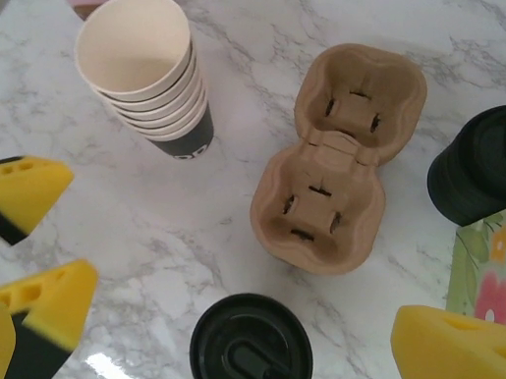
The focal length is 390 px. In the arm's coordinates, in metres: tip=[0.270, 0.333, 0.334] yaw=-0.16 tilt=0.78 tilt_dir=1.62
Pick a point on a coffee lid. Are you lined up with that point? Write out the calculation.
Coffee lid: at (251, 351)
Spot straight below the gripper: (259, 312)
Error right in the picture ≈ -0.007 m
Error up in the picture ≈ -0.026 m
Picture right, in the arm's axes = (cos(yaw), sin(yaw)) = (cos(-0.16), sin(-0.16)) = (0.987, -0.159)
Picture up, in the arm's axes = (-sin(yaw), cos(yaw)) = (0.159, 0.987)
Move = error right × picture right + error up × picture up = -0.007 × (0.987, -0.159) + (-0.026) × (0.159, 0.987) = (-0.011, -0.025) m
New position = tip + move = (0.270, 0.333) + (-0.011, -0.025) = (0.259, 0.308) m
Length of the move = √((-0.011)² + (-0.025)²) = 0.027 m
Lined up (within 0.02 m)? 0.027 ≥ 0.02, so no
